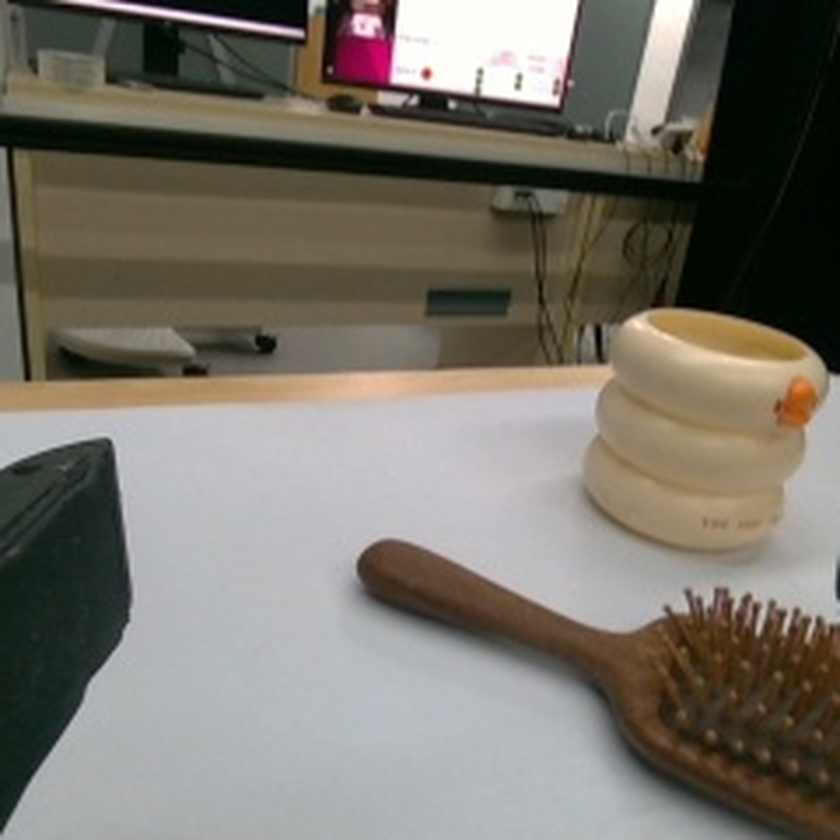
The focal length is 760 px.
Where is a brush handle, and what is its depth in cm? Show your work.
Pixel: (414, 579)
Edges: (363, 559), (622, 656)
Size in the image = √((622 − 363)² + (656 − 559)²) = 277 px
True size ≈ 10.4 cm
Depth = focal length × true size / size in the image = 760 × 10.4 / 277 = 28.5 cm
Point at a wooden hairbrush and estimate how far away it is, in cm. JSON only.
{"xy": [761, 708], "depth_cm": 23.2}
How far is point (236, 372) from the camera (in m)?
2.091
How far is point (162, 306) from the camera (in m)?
1.474
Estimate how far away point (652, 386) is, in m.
0.354
